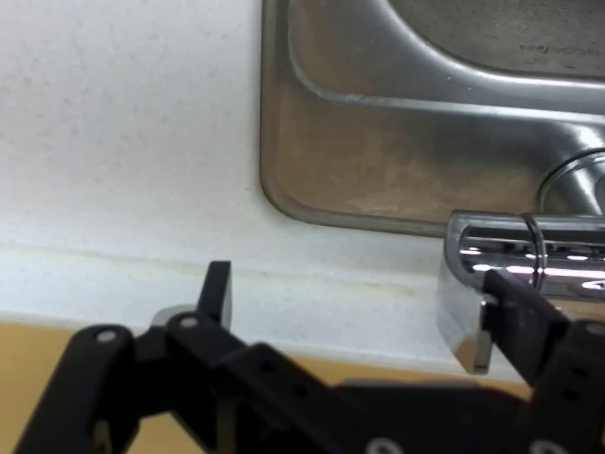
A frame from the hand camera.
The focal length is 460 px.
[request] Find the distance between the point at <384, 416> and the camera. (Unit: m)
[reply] About 0.083 m
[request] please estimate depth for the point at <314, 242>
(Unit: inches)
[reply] About 11.8 in
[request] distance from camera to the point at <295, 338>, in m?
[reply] About 0.295 m
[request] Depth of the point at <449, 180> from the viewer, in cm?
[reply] About 27.1 cm
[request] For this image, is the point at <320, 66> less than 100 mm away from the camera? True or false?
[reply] False
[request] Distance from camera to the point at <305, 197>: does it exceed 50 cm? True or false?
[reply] False
